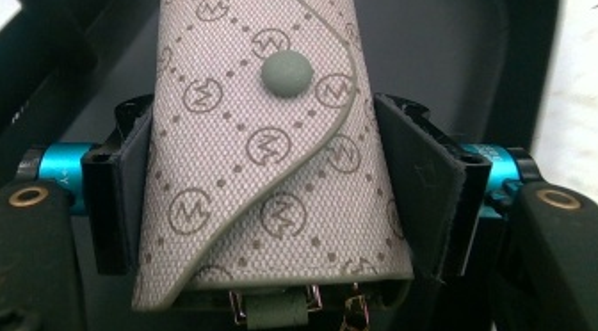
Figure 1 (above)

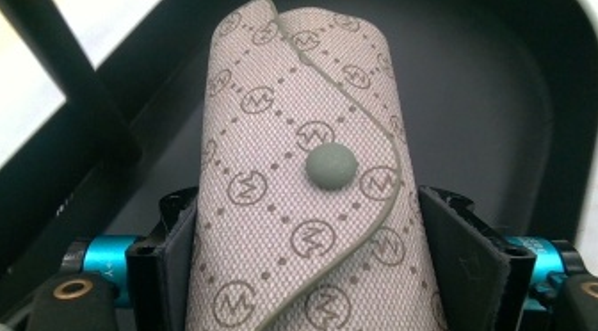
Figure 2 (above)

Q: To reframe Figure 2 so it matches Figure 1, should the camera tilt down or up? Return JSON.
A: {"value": "down"}
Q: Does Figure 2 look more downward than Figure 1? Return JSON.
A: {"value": "no"}
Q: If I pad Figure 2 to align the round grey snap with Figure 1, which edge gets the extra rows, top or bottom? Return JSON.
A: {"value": "bottom"}
